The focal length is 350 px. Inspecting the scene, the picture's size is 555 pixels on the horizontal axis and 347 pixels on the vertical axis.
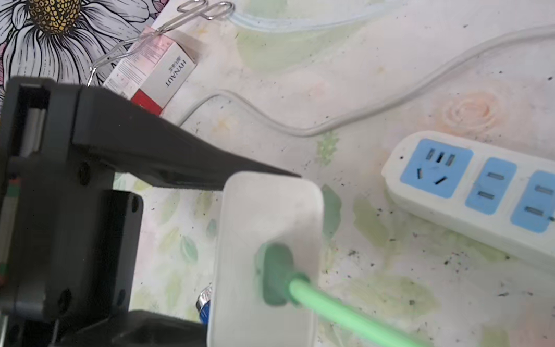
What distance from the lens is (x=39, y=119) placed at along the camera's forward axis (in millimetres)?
111

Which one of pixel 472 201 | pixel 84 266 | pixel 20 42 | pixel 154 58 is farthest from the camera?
pixel 20 42

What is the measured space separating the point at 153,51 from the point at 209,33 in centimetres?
8.8

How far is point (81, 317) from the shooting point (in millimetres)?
121

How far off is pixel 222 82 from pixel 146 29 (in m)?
0.167

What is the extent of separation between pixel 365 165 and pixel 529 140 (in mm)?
109

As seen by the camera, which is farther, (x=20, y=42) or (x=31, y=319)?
(x=20, y=42)

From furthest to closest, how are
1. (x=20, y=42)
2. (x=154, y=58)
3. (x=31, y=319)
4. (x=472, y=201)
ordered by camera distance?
(x=20, y=42) → (x=154, y=58) → (x=472, y=201) → (x=31, y=319)

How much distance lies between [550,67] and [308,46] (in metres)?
0.213

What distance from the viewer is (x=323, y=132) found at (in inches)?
13.50

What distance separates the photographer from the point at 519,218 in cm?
21.6

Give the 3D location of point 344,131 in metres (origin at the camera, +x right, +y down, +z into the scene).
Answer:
(0.060, -0.035, 0.332)

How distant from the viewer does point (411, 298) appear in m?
0.246

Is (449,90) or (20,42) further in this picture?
(20,42)

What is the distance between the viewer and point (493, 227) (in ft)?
0.721

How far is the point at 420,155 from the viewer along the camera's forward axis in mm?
258

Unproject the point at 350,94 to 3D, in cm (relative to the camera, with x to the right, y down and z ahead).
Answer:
(6.7, -6.9, 34.6)

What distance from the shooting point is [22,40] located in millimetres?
548

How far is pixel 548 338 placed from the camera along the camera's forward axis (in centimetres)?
20.9

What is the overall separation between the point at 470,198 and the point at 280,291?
0.580 ft

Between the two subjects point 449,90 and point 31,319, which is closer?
point 31,319

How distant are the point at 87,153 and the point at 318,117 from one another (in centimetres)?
26.4

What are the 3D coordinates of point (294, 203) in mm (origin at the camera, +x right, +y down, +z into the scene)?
(5, 9, 108)
